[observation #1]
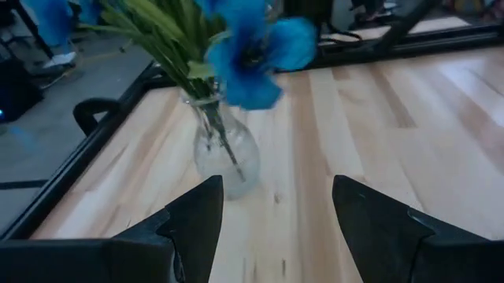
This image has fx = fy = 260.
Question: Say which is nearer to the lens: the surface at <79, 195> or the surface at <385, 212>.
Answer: The surface at <385, 212>.

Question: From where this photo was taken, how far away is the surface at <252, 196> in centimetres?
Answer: 30.0 centimetres.

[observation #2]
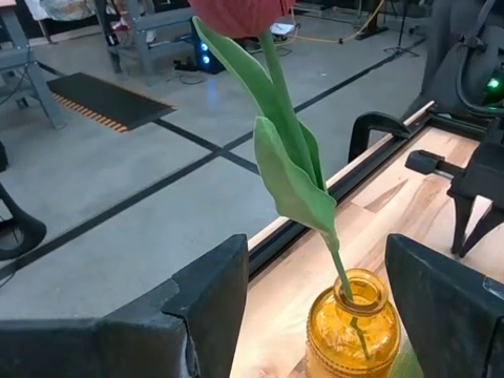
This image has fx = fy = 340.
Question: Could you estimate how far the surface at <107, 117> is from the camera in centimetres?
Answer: 268.8 centimetres.

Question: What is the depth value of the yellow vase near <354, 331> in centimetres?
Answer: 21.0 centimetres.

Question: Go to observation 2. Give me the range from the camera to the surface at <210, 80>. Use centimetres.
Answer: 322.2 centimetres.

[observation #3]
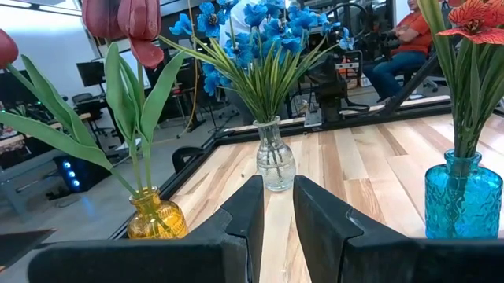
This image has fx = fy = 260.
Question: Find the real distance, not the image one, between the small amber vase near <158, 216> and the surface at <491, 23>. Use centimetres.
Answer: 33.0 centimetres.

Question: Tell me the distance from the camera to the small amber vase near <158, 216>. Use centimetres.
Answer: 29.5 centimetres.

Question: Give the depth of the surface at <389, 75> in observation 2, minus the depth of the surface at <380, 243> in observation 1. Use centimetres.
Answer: 310.3 centimetres.

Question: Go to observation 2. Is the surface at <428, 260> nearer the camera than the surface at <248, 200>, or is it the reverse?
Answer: The surface at <428, 260>.

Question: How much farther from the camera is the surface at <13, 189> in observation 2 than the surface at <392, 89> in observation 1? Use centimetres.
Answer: 158.2 centimetres.

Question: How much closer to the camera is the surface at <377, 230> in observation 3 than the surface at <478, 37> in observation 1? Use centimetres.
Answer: 41.4 centimetres.

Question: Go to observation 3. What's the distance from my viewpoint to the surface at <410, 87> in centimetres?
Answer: 66.3 centimetres.

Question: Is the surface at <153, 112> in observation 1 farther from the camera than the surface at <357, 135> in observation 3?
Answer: No.

